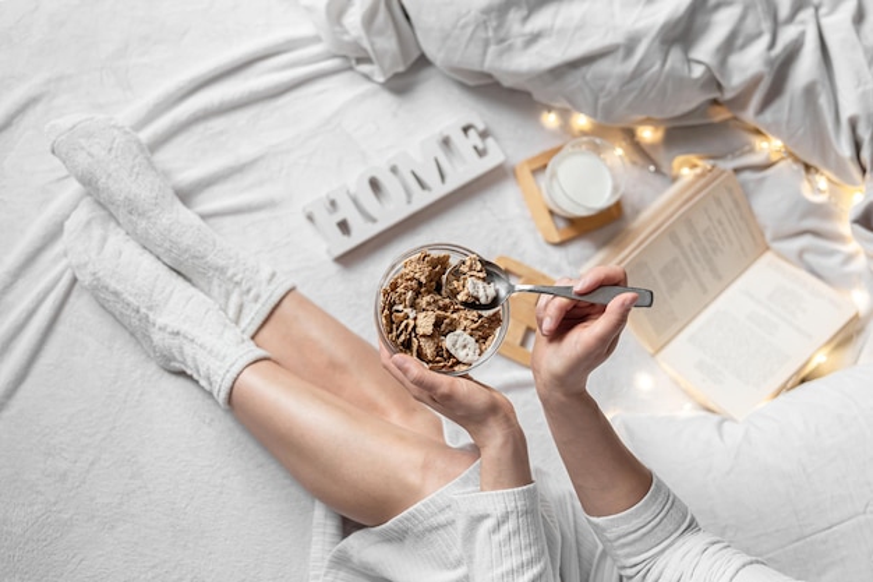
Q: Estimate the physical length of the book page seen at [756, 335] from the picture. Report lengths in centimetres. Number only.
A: 20.5
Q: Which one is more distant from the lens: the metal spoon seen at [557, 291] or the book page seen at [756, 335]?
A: book page
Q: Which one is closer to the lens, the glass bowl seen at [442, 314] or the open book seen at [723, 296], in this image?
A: glass bowl
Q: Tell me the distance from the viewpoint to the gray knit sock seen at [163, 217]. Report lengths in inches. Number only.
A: 50.4
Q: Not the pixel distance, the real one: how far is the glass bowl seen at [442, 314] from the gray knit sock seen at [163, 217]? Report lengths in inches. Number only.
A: 15.6
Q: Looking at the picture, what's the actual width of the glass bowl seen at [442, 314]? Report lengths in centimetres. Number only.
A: 12.3
